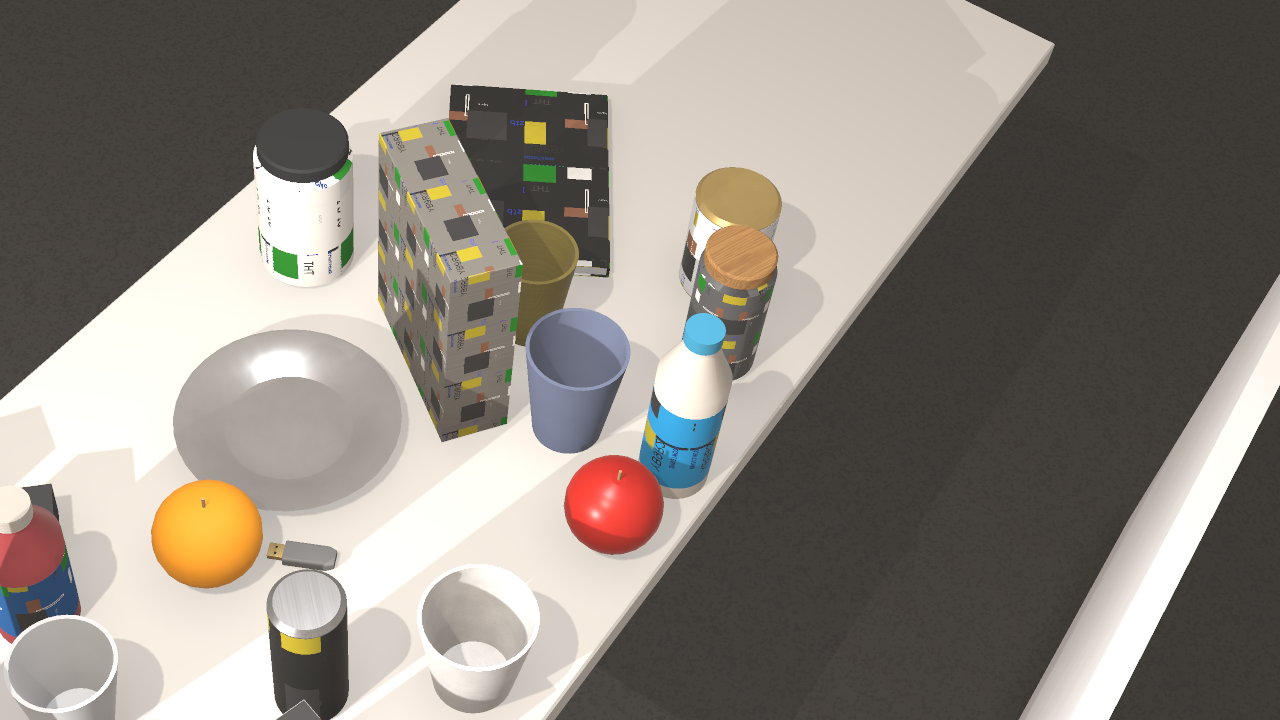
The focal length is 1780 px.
is the spot at pixel (x=383, y=273) behind the cup located at (x=64, y=670) depth-wise
True or false?
Answer: True.
What's the depth to the spot at pixel (x=590, y=462) in meters?
Answer: 1.37
Along the viewing direction, how far away is the plug located at (x=303, y=555) in meters?
Answer: 1.35
Not the pixel distance, the real one: how far is the plug located at (x=303, y=555) from the plate located at (x=288, y=418) in meters?
Answer: 0.13
Any idea how far the spot at pixel (x=345, y=371) is from the cup located at (x=64, y=670) in meters?
Answer: 0.34
